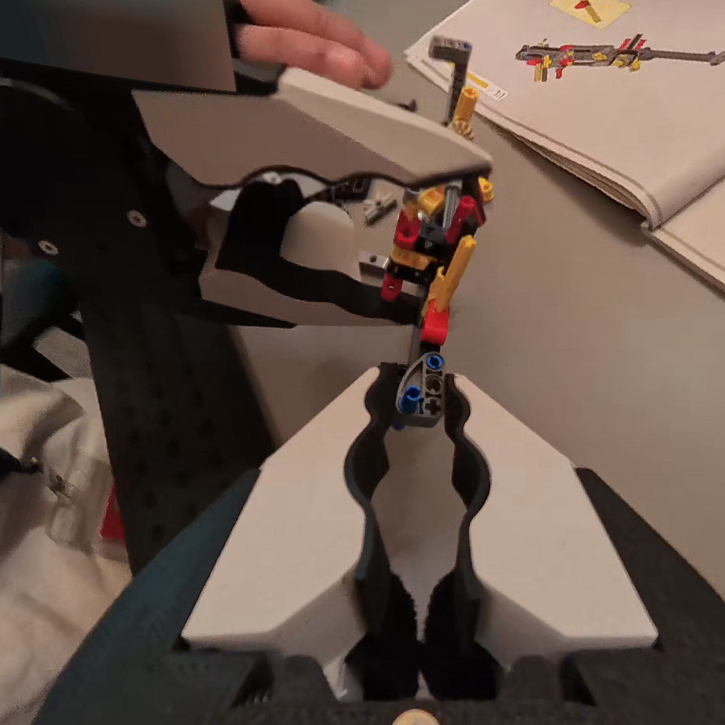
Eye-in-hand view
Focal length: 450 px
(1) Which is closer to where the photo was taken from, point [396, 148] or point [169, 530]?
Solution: Point [396, 148].
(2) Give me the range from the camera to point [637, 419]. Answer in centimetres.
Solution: 20.4 centimeters.
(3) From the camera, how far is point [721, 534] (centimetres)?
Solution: 16.8 centimeters.
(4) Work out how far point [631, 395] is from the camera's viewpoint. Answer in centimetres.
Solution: 21.1 centimeters.
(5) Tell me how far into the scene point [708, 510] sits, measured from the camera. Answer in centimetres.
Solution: 17.4 centimeters.
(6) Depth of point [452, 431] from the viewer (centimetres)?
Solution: 12.5 centimeters.
